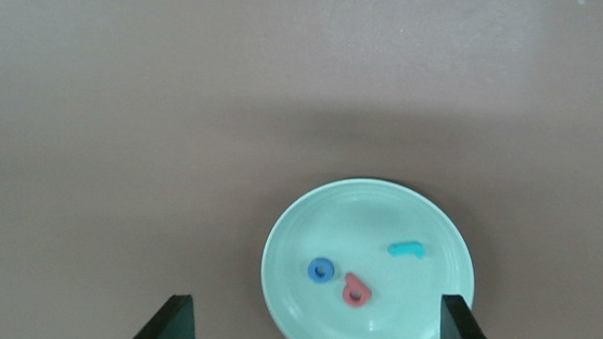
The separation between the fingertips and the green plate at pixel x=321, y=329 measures twenty-nine centimetres.
